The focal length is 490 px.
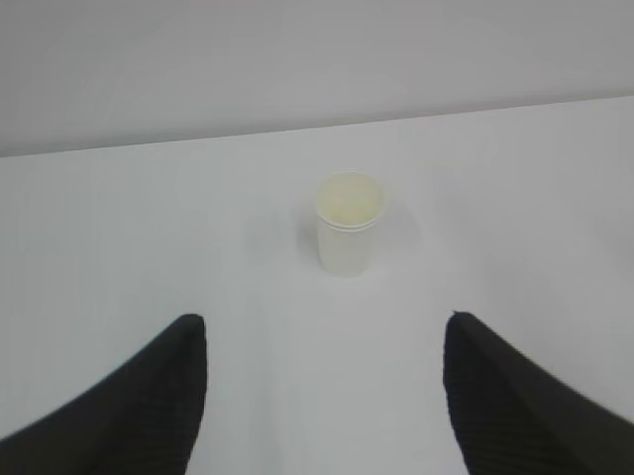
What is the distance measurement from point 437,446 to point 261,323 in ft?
0.588

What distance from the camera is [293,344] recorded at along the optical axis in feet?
1.417

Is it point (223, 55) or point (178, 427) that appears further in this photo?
point (223, 55)

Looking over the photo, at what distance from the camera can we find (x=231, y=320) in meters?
0.449

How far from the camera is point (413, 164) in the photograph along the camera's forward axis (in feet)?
1.970

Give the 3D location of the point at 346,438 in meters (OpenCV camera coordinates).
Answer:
(0.022, 0.167, 0.376)

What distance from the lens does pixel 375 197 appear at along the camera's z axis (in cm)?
45.7

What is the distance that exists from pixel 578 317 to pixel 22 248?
54.7cm

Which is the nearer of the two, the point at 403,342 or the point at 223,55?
the point at 403,342

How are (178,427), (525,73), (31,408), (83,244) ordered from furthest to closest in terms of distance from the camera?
1. (525,73)
2. (83,244)
3. (31,408)
4. (178,427)

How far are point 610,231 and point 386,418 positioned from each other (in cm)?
32.5

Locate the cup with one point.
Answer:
[350,225]

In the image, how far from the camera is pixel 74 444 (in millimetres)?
68

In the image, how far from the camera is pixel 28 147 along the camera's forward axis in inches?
25.30

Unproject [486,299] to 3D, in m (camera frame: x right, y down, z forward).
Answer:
(0.161, 0.074, 0.465)

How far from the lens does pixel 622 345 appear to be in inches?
16.90

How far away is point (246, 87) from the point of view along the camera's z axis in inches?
24.84

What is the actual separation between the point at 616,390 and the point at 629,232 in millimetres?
195
